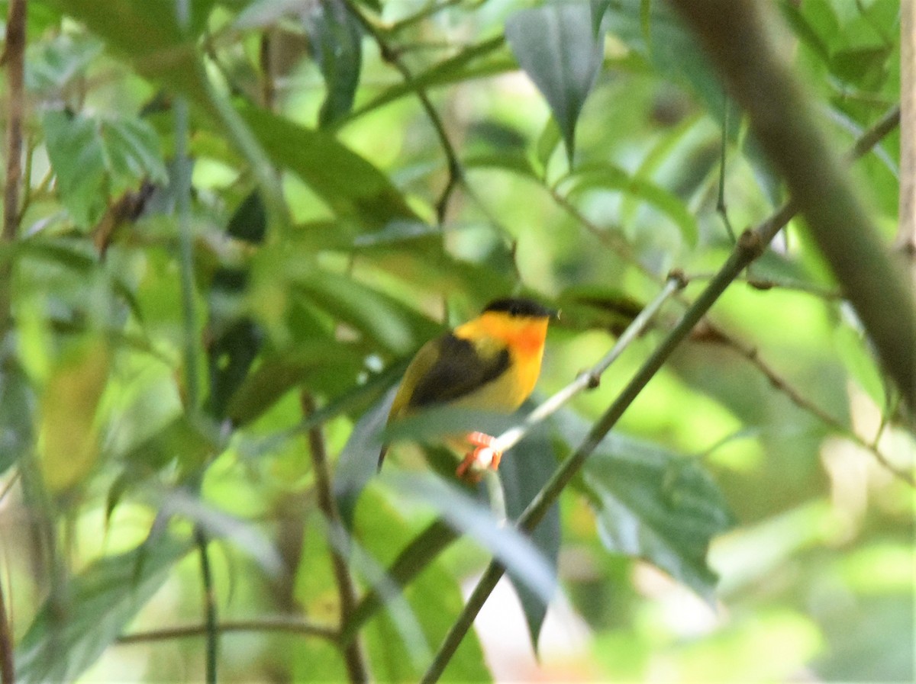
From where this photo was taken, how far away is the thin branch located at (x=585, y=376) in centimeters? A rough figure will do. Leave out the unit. 61
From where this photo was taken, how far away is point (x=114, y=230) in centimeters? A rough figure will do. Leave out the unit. 77
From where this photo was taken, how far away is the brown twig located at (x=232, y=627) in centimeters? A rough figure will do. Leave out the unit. 73
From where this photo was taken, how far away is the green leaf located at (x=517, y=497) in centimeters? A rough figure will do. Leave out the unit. 67
